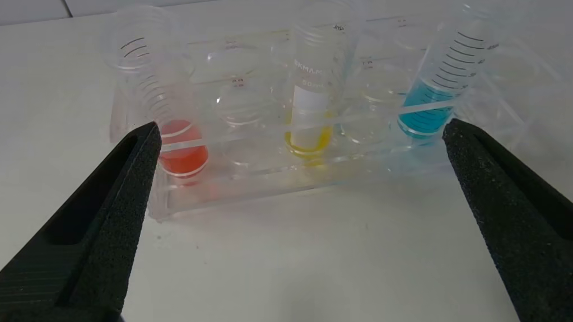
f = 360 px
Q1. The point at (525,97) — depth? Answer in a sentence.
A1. The point at (525,97) is at a depth of 0.295 meters.

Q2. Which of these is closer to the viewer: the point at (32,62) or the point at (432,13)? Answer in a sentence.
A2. Checking the point at (32,62) against the point at (432,13), the one with less depth is the point at (32,62).

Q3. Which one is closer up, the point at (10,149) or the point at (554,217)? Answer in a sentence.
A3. Of the point at (554,217) and the point at (10,149), the one nearer the lens is the point at (554,217).

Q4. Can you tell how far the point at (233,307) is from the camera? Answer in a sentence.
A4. By my estimate, the point at (233,307) is 0.196 meters from the camera.

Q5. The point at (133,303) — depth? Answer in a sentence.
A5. The camera is separated from the point at (133,303) by 0.196 meters.

